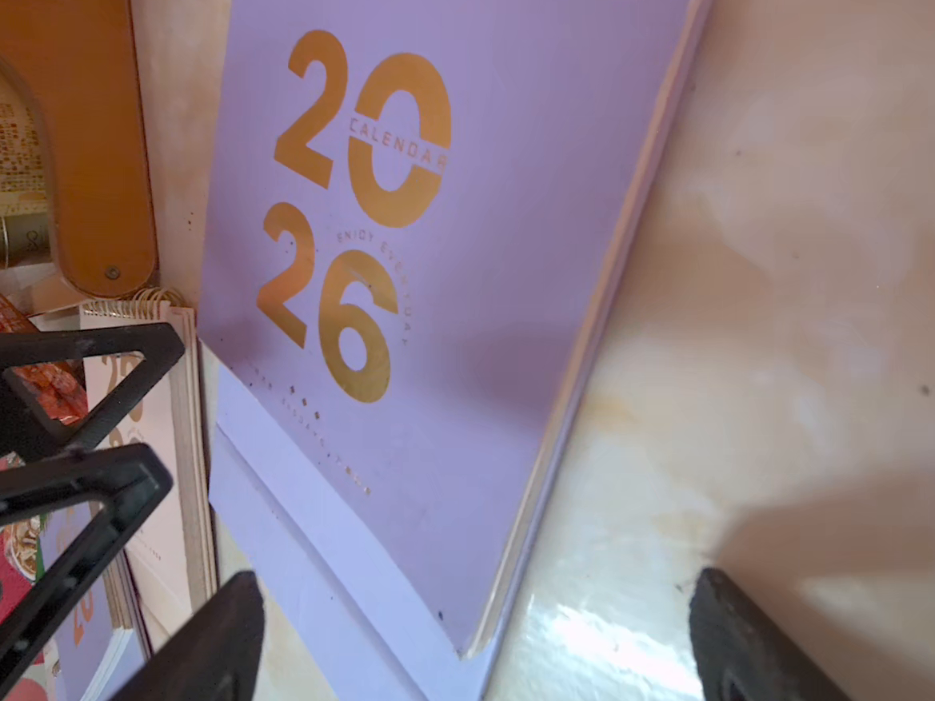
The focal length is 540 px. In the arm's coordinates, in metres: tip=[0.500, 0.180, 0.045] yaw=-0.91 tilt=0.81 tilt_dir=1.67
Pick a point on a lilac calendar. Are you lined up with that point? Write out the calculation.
Lilac calendar: at (443, 122)
Where the gripper would land, going straight down: (573, 533)
Error right in the picture ≈ -0.023 m
Error up in the picture ≈ 0.084 m
Picture right, in the arm's axes = (cos(yaw), sin(yaw)) = (cos(-0.91), sin(-0.91)) = (0.614, -0.790)
Picture up, in the arm's axes = (-sin(yaw), cos(yaw)) = (0.790, 0.614)
Move = error right × picture right + error up × picture up = -0.023 × (0.614, -0.790) + 0.084 × (0.790, 0.614) = (0.052, 0.070) m
Goal = tip + move = (0.500, 0.180) + (0.052, 0.070) = (0.552, 0.250) m
Distance to move = √(0.052² + 0.070²) = 0.087 m
Lined up (within 0.02 m)? 0.087 ≥ 0.02, so no
